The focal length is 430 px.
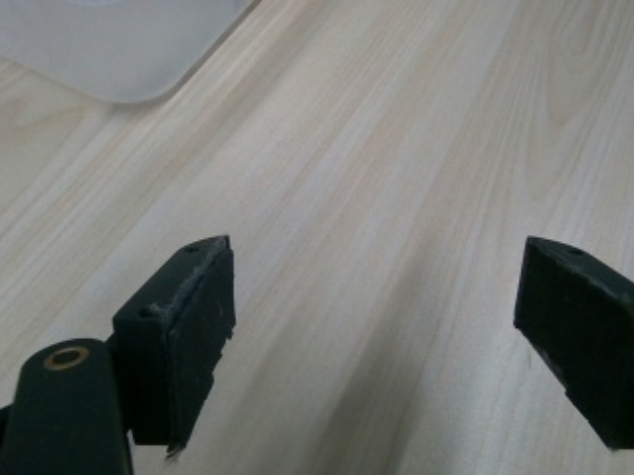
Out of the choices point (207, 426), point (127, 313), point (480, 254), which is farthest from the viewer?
point (480, 254)

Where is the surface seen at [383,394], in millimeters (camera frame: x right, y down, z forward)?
(20, 48, 129)

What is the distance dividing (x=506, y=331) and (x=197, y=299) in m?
0.108

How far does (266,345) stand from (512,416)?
79 mm

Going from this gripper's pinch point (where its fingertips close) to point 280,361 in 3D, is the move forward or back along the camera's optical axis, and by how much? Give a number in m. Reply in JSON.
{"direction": "forward", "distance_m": 0.019}

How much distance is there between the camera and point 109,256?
0.142 m

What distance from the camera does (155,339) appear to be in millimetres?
65

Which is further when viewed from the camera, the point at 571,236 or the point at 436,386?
the point at 571,236

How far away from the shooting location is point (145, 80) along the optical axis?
173mm

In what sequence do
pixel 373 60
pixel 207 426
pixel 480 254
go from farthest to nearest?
1. pixel 373 60
2. pixel 480 254
3. pixel 207 426

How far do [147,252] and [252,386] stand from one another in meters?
0.056

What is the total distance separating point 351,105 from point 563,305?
0.122m

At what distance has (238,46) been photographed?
187mm

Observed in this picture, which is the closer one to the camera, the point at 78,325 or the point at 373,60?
the point at 78,325

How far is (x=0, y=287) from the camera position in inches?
5.34

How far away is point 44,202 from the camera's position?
149 mm

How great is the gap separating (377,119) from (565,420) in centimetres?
12.6

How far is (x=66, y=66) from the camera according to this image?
17.4 centimetres

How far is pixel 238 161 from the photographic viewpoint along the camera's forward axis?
162mm

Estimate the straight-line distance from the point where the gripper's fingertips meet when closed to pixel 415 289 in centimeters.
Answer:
3.8

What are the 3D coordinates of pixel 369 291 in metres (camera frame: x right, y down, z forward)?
(0.018, 0.018, 0.143)

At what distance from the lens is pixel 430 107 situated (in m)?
0.180

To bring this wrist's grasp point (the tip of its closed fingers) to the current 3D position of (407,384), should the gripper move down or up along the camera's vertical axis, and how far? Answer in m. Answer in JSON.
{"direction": "down", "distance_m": 0.038}

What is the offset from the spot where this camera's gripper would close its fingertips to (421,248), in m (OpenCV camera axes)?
(0.022, -0.004, 0.038)

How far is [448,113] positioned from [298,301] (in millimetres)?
104

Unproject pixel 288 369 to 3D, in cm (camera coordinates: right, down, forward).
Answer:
(-0.8, 4.0, 13.1)
